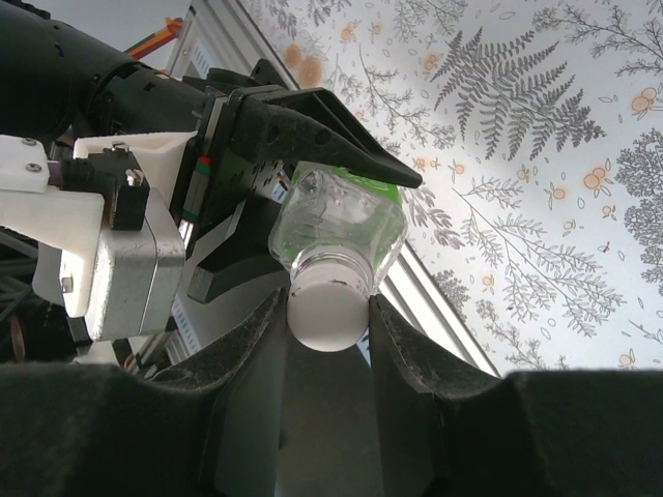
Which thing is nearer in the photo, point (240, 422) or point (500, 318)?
point (240, 422)

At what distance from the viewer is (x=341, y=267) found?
14.2cm

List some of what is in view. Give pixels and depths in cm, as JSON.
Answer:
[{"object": "white bottle cap", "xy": [324, 315], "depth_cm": 14.0}]

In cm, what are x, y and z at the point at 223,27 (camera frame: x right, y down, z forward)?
(-16.4, -32.7, 60.3)

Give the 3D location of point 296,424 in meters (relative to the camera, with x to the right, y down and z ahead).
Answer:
(-0.052, 0.250, 0.573)

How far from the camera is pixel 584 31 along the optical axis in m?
0.305

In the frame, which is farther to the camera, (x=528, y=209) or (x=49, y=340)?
(x=49, y=340)

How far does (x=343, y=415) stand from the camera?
0.511 meters

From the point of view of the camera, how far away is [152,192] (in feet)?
0.465

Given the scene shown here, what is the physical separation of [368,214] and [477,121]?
23.3cm

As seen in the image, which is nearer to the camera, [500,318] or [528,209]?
[528,209]

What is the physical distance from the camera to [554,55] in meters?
0.320

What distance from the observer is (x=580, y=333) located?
1.068 feet

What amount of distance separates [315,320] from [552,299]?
273mm

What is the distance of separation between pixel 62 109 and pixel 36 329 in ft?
10.678

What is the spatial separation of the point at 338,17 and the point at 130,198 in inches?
16.89

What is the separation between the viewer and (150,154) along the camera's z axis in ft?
0.473

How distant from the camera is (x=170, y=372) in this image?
0.249 ft
